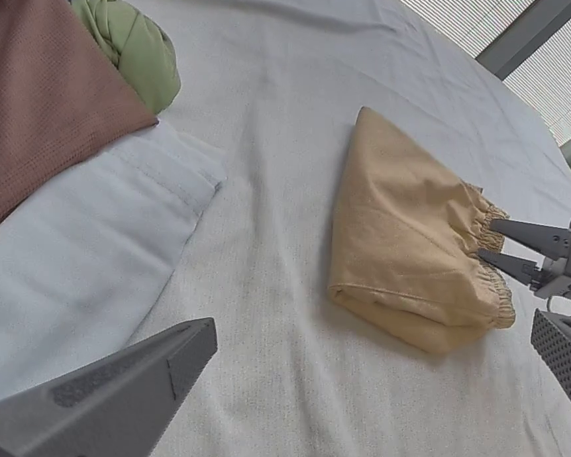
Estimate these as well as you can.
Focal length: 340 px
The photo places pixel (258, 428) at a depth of 22 centimetres.
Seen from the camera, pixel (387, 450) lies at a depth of 25 centimetres.
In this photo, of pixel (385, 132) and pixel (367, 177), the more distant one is pixel (385, 132).
